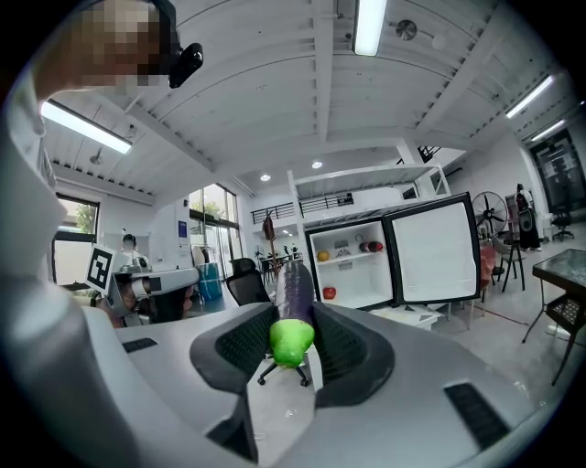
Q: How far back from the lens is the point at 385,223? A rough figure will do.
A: Approximately 59cm.
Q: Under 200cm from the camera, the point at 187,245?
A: no
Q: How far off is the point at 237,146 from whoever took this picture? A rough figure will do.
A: I'd say 185cm.
